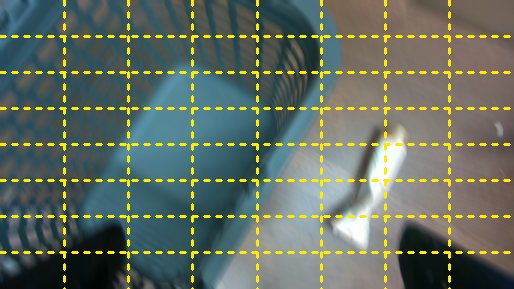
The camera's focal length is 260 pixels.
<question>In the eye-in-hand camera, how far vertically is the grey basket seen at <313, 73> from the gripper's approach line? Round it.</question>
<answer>Up by 1 inch</answer>
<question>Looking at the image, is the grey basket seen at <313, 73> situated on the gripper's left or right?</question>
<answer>Right</answer>
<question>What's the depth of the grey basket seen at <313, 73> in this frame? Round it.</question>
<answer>About 9 inches</answer>
